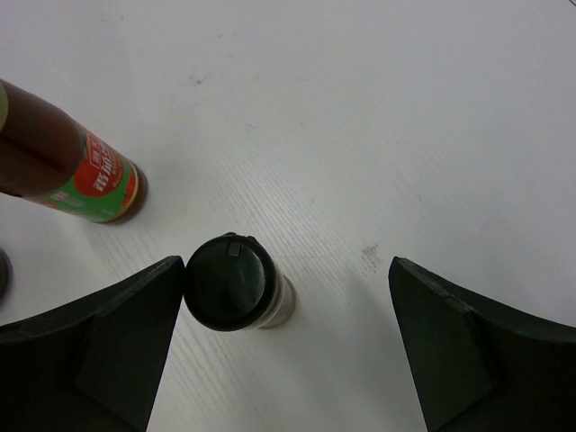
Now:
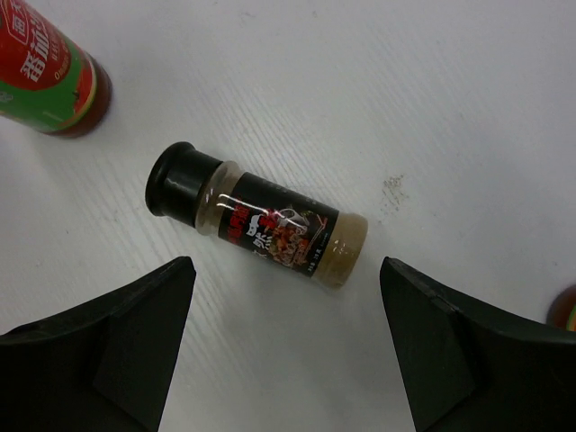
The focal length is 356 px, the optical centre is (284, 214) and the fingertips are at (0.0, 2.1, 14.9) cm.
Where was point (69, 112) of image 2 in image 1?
[119, 207]
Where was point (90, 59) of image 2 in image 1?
[134, 167]
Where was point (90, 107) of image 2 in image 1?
[133, 201]
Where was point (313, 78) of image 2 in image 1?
[304, 172]
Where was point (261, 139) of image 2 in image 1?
[264, 220]
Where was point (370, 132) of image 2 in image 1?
[350, 212]
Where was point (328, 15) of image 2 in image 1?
[313, 125]
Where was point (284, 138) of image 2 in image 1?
[283, 218]
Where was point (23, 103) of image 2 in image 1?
[90, 205]
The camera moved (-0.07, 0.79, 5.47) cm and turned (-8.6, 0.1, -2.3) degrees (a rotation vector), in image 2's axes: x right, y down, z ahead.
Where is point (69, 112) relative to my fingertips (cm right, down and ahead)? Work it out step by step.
Same point in image 1: (119, 207)
Lens distortion: small
Without the rotation = (119, 207) rotated by (8.6, -0.1, 2.3) degrees = (117, 146)
Parallax in x = 117 - 69 = 48 px
Pixels from centre = 117 - 284 = -167 px
Depth = (focal length × move right - pixels from centre × move ahead) / parallax = (356 × (-0.07) - (-167) × 5.47) / 48 = (-24.92 - (-913.49)) / 48 = 888.57 / 48 = 18.5 cm
Right of the camera ≈ -11.3 cm
Down from the camera ≈ -5.4 cm
From the fingertips = (right, down, depth) - fingertips = (-11.3, -5.4, 18.5) - (0.0, 2.1, 14.9) = (-11.3, -7.5, 3.6) cm
Between the fingers? no
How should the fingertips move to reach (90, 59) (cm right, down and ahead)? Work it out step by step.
Same point in image 1: (134, 167)
Lens distortion: small
Without the rotation = (134, 167) rotated by (8.6, -0.1, 2.3) degrees = (131, 105)
Parallax in y = 105 - 59 = 46 px
Pixels from centre = 105 - 214 = -109 px
Depth = (focal length × move down - pixels from centre × move ahead) / parallax = (356 × 0.79 - (-109) × 5.47) / 46 = (281.24 - (-596.23)) / 46 = 877.47 / 46 = 19.1 cm
Right of the camera ≈ -10.6 cm
Down from the camera ≈ -8.4 cm
From the fingertips = (right, down, depth) - fingertips = (-10.6, -8.4, 19.1) - (0.0, 2.1, 14.9) = (-10.6, -10.5, 4.2) cm
Between the fingers? no
